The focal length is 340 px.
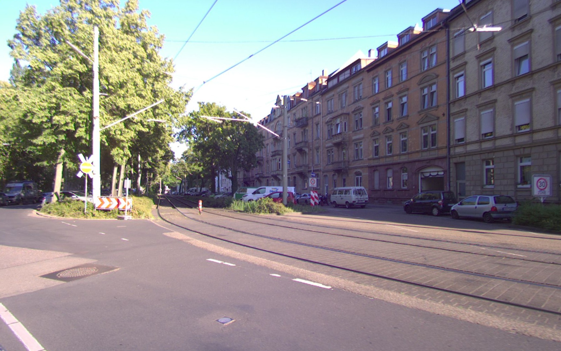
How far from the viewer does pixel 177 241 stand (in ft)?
33.0

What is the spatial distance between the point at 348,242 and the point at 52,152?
21047 mm

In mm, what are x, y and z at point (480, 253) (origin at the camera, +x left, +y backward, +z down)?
(-5041, -8775, 1907)

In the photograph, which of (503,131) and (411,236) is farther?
(503,131)

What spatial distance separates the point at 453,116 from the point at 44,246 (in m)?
29.2

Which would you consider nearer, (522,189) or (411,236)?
(411,236)

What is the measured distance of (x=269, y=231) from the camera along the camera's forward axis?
1324 cm

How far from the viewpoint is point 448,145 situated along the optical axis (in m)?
29.3

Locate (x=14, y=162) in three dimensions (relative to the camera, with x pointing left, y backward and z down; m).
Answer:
(34.97, -43.23, -1.64)

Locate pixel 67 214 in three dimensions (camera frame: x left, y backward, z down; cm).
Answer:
(1187, -1846, 213)

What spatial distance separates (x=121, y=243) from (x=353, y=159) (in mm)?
36417

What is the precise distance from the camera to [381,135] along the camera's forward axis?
37822 mm

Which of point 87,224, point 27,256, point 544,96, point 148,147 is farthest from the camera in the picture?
point 148,147

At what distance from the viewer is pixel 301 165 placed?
57853mm

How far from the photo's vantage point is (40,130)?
20.4m

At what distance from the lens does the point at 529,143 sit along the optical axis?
73.3ft

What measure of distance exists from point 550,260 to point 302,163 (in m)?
50.0

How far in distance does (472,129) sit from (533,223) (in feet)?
45.1

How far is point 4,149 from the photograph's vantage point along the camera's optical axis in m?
45.8

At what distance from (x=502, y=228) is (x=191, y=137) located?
167 ft

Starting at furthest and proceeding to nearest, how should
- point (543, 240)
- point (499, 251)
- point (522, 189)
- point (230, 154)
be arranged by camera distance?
point (230, 154) → point (522, 189) → point (543, 240) → point (499, 251)

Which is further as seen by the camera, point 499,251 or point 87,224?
point 87,224

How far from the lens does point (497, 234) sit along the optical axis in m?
13.4
